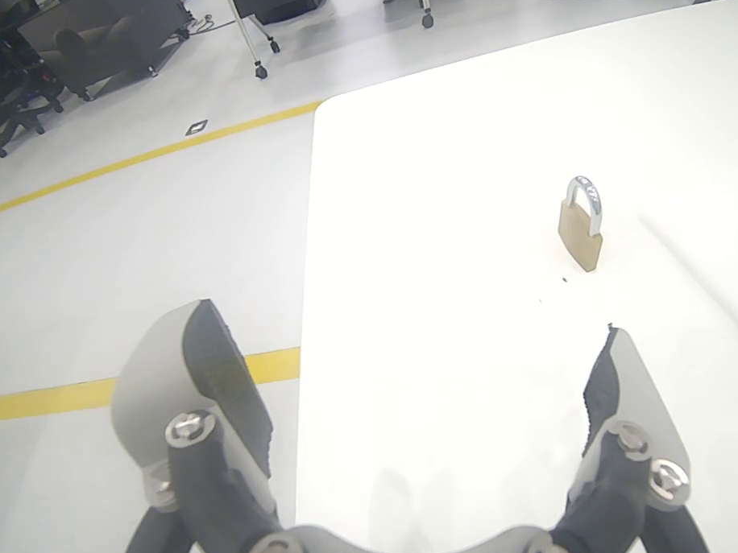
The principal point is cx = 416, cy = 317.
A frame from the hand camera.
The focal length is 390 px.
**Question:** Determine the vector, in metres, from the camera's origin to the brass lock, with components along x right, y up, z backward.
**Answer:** (0.108, 0.058, -0.267)

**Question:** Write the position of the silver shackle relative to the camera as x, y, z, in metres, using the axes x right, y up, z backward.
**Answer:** (0.102, 0.085, -0.249)

